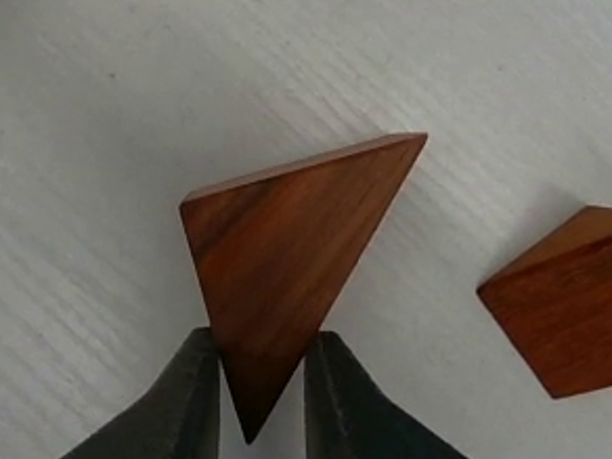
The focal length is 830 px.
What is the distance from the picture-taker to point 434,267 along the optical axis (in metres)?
0.162

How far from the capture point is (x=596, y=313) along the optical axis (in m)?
0.153

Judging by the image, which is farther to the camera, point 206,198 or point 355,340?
point 355,340

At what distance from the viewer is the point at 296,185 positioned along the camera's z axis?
13.7 cm

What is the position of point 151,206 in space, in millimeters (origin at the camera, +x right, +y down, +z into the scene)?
(-29, -4, 156)

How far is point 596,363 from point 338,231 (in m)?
0.058

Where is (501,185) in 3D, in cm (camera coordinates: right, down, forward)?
(3.8, -0.9, 16.2)

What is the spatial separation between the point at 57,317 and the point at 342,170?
6.3 centimetres

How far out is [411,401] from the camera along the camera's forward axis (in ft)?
0.542

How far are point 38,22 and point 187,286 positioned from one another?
2.23 inches

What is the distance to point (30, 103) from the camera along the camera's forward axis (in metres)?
0.152

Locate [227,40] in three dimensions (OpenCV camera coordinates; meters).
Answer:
(-0.015, -0.035, 0.154)

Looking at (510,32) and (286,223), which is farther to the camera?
(510,32)

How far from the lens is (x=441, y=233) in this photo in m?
0.162

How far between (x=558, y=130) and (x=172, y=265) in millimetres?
79

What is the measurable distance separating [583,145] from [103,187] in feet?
0.305

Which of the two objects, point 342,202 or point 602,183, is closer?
point 342,202

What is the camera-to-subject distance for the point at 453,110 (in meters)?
0.160

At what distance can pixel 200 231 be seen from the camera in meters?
0.135

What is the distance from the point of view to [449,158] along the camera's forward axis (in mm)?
160
